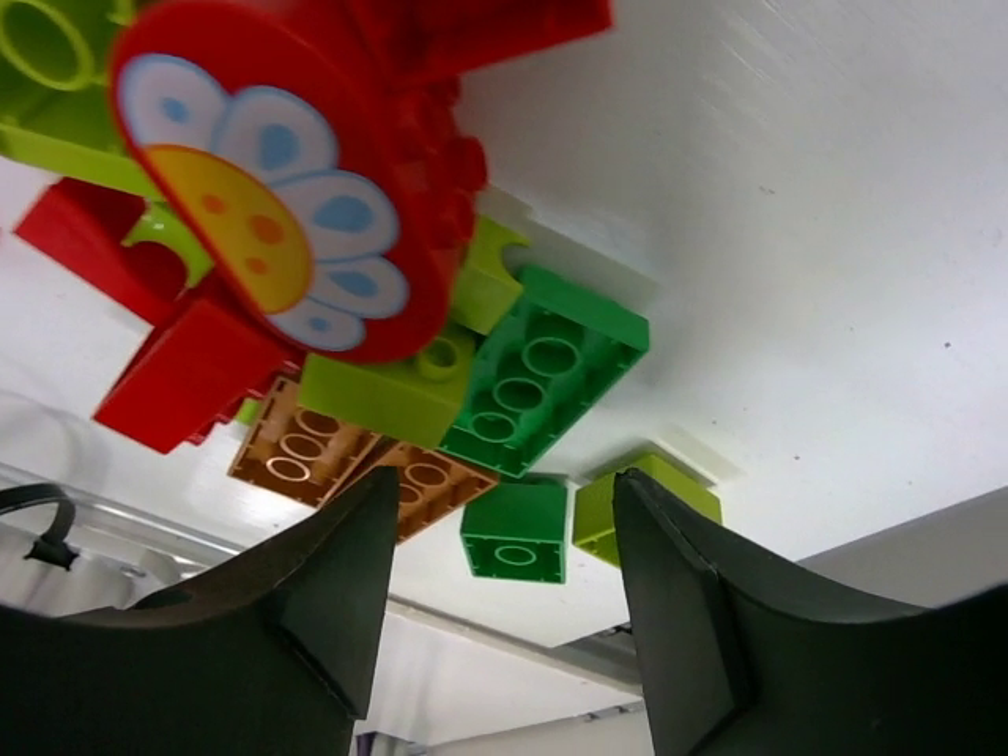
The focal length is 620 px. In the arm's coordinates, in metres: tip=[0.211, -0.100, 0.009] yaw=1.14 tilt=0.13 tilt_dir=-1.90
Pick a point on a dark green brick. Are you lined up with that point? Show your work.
Dark green brick: pixel (553, 370)
Where the gripper would land: (512, 423)
Offset right in the image ≈ 0.009 m
Offset up in the image ≈ 0.023 m
Image right, in the arm's axes = (cos(yaw), sin(yaw)) = (cos(1.14), sin(1.14)) = (0.418, 0.909)
Image up, in the arm's axes = (-sin(yaw), cos(yaw)) = (-0.909, 0.418)
Move = offset right * image right + offset up * image up = 0.009 * (0.418, 0.909) + 0.023 * (-0.909, 0.418) = (-0.017, 0.018) m
Goal = tip + move = (0.211, -0.100) + (-0.017, 0.018) = (0.194, -0.082) m
Length of the move = sqrt((-0.017)^2 + 0.018^2) = 0.025 m
Lined up (within 0.02 m)? 0.025 >= 0.02, so no
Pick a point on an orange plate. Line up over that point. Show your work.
Orange plate: pixel (315, 460)
Where the gripper would land: (512, 423)
Offset right in the image ≈ -0.062 m
Offset up in the image ≈ -0.034 m
Image right, in the arm's axes = (cos(yaw), sin(yaw)) = (cos(1.14), sin(1.14)) = (0.418, 0.909)
Image up, in the arm's axes = (-sin(yaw), cos(yaw)) = (-0.909, 0.418)
Move = offset right * image right + offset up * image up = -0.062 * (0.418, 0.909) + (-0.034) * (-0.909, 0.418) = (0.005, -0.071) m
Goal = tip + move = (0.211, -0.100) + (0.005, -0.071) = (0.216, -0.171) m
Length of the move = sqrt(0.005^2 + (-0.071)^2) = 0.071 m
Lined up before the move (within 0.02 m)? 0.071 >= 0.02, so no
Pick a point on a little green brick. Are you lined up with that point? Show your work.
Little green brick: pixel (515, 533)
Where the gripper would land: (512, 423)
Offset right in the image ≈ 0.002 m
Offset up in the image ≈ -0.041 m
Image right, in the arm's axes = (cos(yaw), sin(yaw)) = (cos(1.14), sin(1.14)) = (0.418, 0.909)
Image up, in the arm's axes = (-sin(yaw), cos(yaw)) = (-0.909, 0.418)
Move = offset right * image right + offset up * image up = 0.002 * (0.418, 0.909) + (-0.041) * (-0.909, 0.418) = (0.038, -0.015) m
Goal = tip + move = (0.211, -0.100) + (0.038, -0.015) = (0.249, -0.115) m
Length of the move = sqrt(0.038^2 + (-0.015)^2) = 0.041 m
Lined up (within 0.02 m)? 0.041 >= 0.02, so no
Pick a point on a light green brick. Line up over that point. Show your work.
Light green brick: pixel (392, 394)
Where the gripper would land: (512, 423)
Offset right in the image ≈ -0.022 m
Offset up in the image ≈ 0.032 m
Image right, in the arm's axes = (cos(yaw), sin(yaw)) = (cos(1.14), sin(1.14)) = (0.418, 0.909)
Image up, in the arm's axes = (-sin(yaw), cos(yaw)) = (-0.909, 0.418)
Move = offset right * image right + offset up * image up = -0.022 * (0.418, 0.909) + 0.032 * (-0.909, 0.418) = (-0.038, -0.007) m
Goal = tip + move = (0.211, -0.100) + (-0.038, -0.007) = (0.173, -0.107) m
Length of the move = sqrt((-0.038)^2 + (-0.007)^2) = 0.039 m
Lined up before the move (within 0.02 m)? 0.039 >= 0.02, so no
